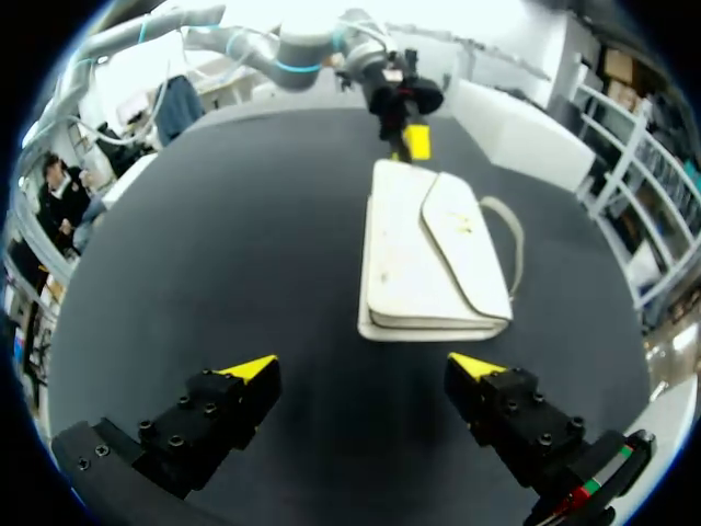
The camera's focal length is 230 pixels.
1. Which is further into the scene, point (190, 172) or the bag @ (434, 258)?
Point (190, 172).
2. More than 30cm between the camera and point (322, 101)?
Yes.
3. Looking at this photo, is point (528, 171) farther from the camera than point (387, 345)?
Yes.
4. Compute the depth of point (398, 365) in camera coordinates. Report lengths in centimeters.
19cm.
